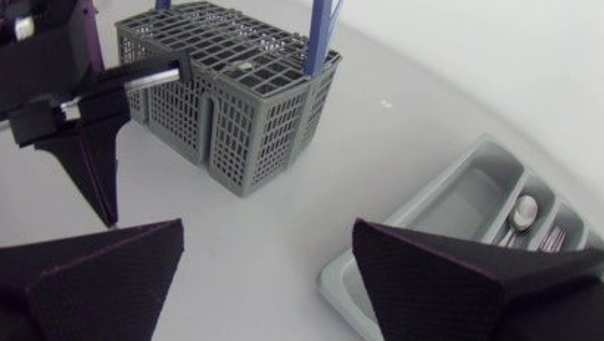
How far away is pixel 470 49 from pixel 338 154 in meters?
0.482

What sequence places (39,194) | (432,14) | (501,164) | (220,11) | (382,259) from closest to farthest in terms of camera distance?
1. (382,259)
2. (39,194)
3. (220,11)
4. (501,164)
5. (432,14)

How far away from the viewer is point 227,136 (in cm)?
29.5

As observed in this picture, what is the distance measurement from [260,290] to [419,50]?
69.6 cm

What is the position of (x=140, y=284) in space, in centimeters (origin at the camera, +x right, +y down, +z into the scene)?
(-4.0, 3.0, 7.5)

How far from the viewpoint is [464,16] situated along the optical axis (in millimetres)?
633

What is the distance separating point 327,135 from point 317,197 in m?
0.118

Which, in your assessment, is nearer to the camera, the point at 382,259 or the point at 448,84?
the point at 382,259

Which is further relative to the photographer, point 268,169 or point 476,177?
point 476,177

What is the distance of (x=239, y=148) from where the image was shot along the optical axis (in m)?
0.294

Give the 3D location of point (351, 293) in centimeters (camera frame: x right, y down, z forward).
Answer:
(4.4, 10.7, 27.8)

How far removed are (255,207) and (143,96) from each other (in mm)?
175

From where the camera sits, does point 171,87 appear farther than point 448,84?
No

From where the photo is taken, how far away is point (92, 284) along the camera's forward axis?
0.175ft

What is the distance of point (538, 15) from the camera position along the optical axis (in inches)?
20.25

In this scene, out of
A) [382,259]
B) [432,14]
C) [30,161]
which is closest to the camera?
[382,259]

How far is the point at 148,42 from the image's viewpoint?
28.4 centimetres

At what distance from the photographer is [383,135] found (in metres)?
0.482

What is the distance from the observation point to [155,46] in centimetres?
28.1

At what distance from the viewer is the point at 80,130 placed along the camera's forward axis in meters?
0.162

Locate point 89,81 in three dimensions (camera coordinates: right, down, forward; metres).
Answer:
(-0.118, -0.048, 0.155)

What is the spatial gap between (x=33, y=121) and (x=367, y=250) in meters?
0.187

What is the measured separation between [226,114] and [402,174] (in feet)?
0.820
